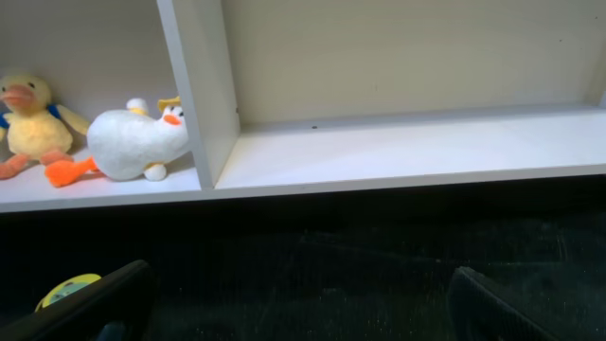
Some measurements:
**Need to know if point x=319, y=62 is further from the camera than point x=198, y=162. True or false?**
true

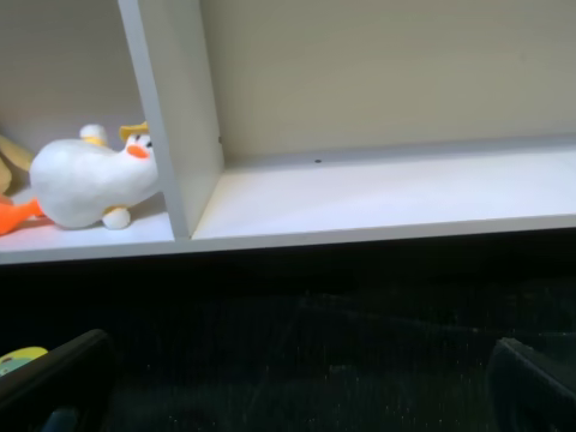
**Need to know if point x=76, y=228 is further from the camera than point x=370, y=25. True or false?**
false

